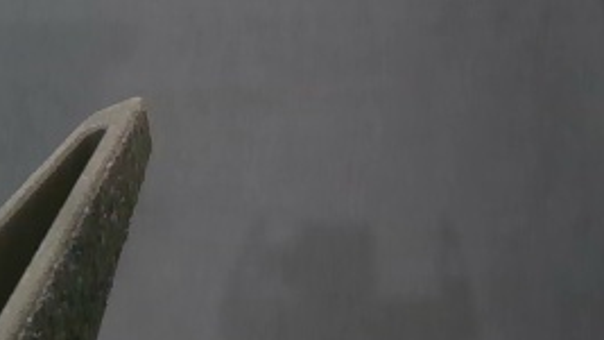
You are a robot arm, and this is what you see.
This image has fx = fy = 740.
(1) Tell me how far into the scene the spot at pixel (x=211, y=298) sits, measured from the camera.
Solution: I'd say 40.1 cm.
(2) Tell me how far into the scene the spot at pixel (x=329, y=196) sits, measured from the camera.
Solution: I'd say 43.2 cm.
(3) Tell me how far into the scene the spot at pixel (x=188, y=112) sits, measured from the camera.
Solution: I'd say 46.2 cm.
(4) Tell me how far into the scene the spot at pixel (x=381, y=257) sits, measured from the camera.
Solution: I'd say 41.3 cm.
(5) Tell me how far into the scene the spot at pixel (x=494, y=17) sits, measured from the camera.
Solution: I'd say 50.1 cm.
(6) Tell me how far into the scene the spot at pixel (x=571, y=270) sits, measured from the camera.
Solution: I'd say 40.7 cm.
